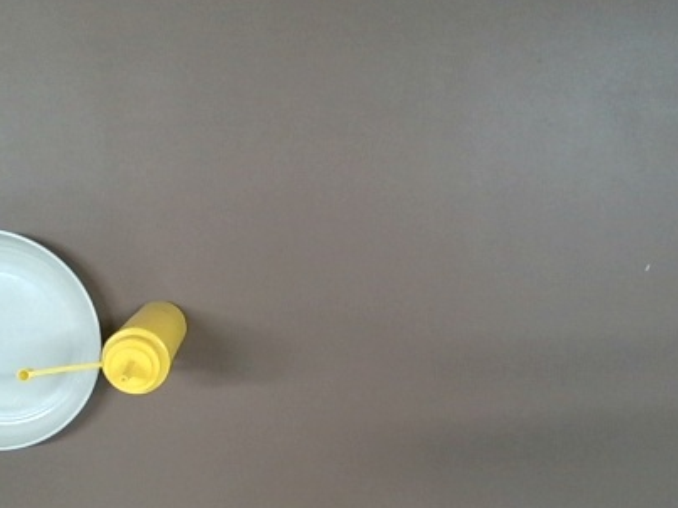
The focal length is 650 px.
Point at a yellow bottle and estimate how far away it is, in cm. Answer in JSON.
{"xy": [137, 359], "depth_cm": 44.2}
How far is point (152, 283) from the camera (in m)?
0.58
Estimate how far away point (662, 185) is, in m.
0.57
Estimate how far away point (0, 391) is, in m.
0.59
